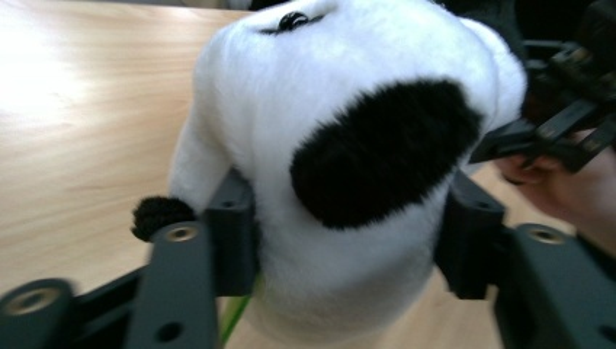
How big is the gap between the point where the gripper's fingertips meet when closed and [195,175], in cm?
5.1

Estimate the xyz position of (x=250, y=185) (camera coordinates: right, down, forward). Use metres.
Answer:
(-0.017, 0.003, 0.091)

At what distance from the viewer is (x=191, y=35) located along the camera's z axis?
1.288 ft

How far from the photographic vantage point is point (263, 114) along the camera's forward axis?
0.08 metres

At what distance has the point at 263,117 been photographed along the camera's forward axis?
0.274ft

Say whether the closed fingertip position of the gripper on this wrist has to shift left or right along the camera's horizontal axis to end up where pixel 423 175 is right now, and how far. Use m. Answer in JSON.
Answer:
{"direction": "right", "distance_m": 0.018}

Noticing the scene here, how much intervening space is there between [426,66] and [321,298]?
0.07 m

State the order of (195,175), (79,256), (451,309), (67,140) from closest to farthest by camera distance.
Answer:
(195,175) < (79,256) < (67,140) < (451,309)

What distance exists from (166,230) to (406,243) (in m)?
0.06

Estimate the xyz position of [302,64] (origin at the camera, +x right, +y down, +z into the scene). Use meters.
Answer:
(-0.001, -0.028, 0.080)

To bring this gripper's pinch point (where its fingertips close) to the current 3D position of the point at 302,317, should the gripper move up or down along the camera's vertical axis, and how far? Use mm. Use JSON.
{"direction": "down", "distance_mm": 41}

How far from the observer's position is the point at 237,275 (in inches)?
3.21

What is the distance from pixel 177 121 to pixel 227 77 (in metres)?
0.21

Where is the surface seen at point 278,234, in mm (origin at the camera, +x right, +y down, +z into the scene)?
(-8, 17, 88)

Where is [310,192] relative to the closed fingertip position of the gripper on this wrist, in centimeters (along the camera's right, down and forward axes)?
(-0.9, 0.3, -3.2)

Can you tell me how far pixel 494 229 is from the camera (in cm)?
7.5

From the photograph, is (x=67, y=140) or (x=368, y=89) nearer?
(x=368, y=89)

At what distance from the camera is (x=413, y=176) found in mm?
76

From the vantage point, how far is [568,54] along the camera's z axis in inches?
8.21

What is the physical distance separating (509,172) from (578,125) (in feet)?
0.20

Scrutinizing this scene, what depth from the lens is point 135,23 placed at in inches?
14.14

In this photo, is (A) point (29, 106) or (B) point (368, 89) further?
(A) point (29, 106)

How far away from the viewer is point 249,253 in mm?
83

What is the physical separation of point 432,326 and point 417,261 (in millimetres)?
191

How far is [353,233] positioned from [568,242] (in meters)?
0.05

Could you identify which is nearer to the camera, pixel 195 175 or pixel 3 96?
pixel 195 175

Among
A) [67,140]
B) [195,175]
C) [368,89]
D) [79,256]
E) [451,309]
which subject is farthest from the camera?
[451,309]
